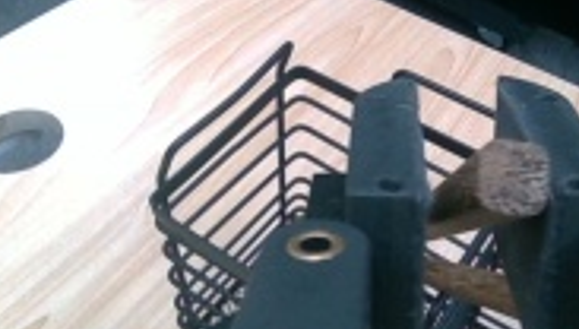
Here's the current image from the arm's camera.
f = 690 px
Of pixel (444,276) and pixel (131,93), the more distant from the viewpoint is pixel (131,93).
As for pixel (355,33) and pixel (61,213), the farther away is pixel (355,33).
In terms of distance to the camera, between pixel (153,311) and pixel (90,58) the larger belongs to pixel (90,58).
